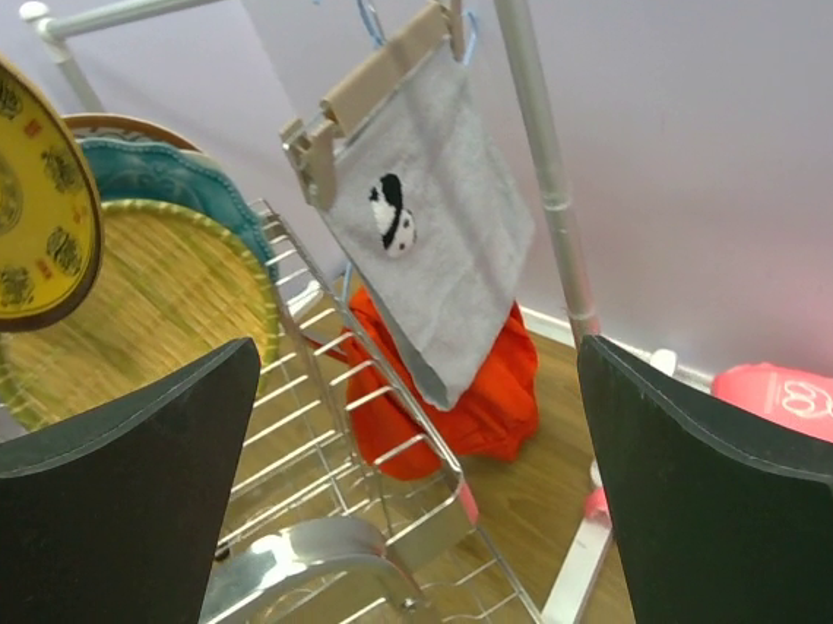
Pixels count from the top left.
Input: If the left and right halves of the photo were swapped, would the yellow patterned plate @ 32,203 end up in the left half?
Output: no
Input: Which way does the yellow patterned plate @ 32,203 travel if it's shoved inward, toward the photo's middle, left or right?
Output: right
